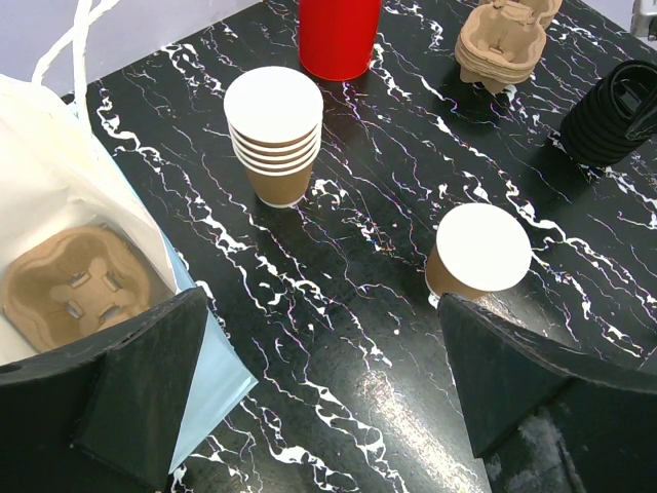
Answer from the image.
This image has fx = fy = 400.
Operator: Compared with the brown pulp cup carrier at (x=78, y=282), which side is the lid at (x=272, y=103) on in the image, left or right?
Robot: right
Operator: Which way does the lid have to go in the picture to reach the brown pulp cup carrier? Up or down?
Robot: down
